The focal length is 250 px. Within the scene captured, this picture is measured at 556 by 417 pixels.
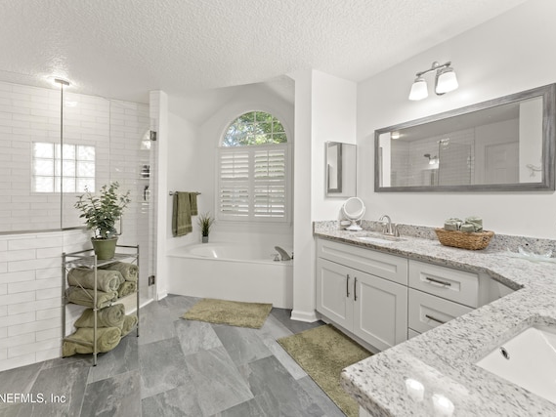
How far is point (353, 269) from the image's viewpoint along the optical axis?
2.01 m

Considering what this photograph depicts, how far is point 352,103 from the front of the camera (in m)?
2.71

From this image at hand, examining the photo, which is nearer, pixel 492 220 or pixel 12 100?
pixel 492 220

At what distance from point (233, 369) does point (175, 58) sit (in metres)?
2.56

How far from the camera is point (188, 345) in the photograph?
2003 millimetres

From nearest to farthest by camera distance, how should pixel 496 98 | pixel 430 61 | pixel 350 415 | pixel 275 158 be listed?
pixel 350 415, pixel 496 98, pixel 430 61, pixel 275 158

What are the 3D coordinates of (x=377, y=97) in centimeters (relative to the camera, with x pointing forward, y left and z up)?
(253, -99, 111)

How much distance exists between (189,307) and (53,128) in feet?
6.79

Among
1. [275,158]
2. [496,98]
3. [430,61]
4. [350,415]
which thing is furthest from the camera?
[275,158]

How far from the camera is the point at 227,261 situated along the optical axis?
2.84 m

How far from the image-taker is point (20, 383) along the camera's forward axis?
158cm

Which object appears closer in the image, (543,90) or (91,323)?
(543,90)

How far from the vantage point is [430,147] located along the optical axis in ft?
6.94

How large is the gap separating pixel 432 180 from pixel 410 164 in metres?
0.24

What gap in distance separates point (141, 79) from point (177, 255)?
1.97 metres

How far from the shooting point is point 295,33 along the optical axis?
1.88 meters

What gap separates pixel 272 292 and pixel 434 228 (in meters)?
1.65

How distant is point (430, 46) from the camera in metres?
2.08

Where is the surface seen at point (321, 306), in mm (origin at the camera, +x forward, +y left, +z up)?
(2341, -405, -906)

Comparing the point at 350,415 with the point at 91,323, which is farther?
the point at 91,323

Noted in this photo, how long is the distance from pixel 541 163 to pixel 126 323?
314 cm

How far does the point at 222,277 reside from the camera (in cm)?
285

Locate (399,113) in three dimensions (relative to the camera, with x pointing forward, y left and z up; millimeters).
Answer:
(2349, -1114, 873)
